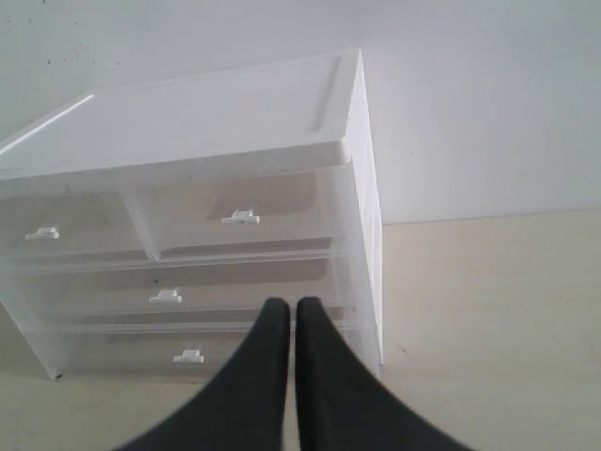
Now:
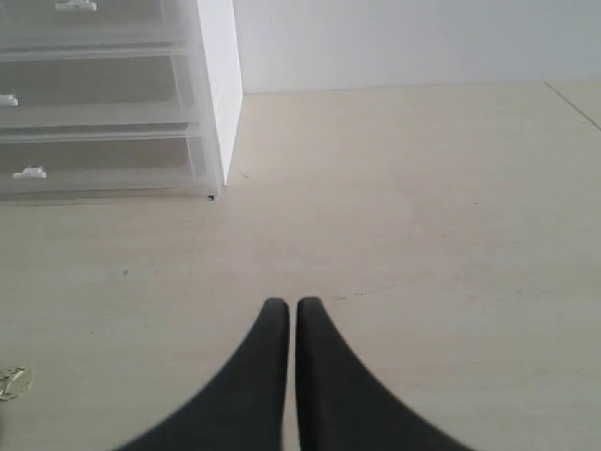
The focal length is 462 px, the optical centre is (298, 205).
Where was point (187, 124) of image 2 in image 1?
[343, 310]
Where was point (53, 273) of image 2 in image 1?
out of view
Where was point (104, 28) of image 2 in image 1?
[263, 228]
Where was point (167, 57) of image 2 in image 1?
[325, 254]
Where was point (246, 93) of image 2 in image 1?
[385, 224]
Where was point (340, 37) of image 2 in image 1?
[490, 164]
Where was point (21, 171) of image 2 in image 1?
[180, 354]
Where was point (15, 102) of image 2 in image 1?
[178, 297]
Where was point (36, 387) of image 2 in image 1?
out of view
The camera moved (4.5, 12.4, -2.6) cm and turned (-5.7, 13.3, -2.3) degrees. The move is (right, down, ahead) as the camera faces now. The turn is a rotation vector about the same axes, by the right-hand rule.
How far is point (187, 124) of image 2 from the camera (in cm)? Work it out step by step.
Match in image 1: (343, 310)
Lens distortion: small
Without the rotation = (343, 310) rotated by (5.7, -13.3, 2.3) degrees = (232, 262)
Shift in y = 262 − 124 = 138 px
Pixels from centre = 262 − 205 = 57 px
Depth = (focal length × move down − pixels from centre × move ahead) ÷ shift = (462 × 12.4 − 57 × (-2.6)) ÷ 138 = (5728.8 − (-148.2)) ÷ 138 = 5877 ÷ 138 = 42.6 cm
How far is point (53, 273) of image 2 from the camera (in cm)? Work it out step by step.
Match in image 1: out of view, so can't triangulate
Depth by eye ≈ 38.2 cm
